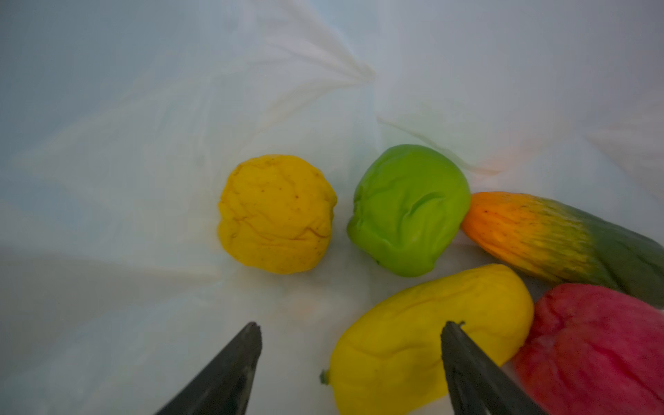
To place the bright green rounded fruit @ (408, 210) at the pink-red fruit @ (592, 348), the robot would have to move it horizontally to the right in the image.
In this picture, the round wrinkled yellow fruit @ (276, 214) is positioned, with respect to the long oval yellow fruit @ (406, 351), to the left.
In this shot, the vertical image direction of the long oval yellow fruit @ (406, 351) with respect to the round wrinkled yellow fruit @ (276, 214) is down.
the on-screen vertical direction for getting the bright green rounded fruit @ (408, 210) to the pink-red fruit @ (592, 348) is down
